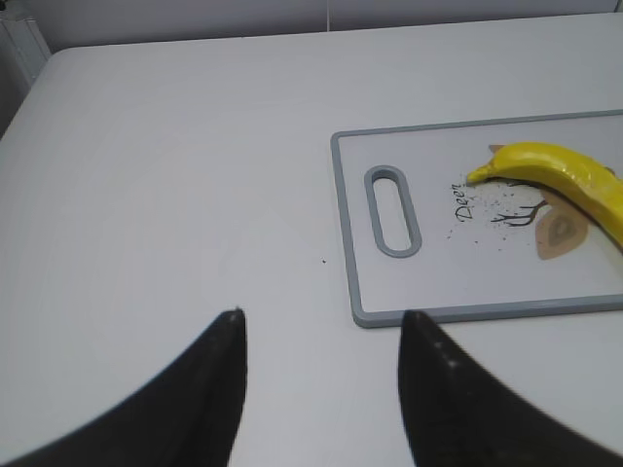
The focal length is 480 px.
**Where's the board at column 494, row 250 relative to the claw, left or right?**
Right

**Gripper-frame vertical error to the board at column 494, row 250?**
Down: 89 mm

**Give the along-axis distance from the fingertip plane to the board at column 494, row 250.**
261 mm

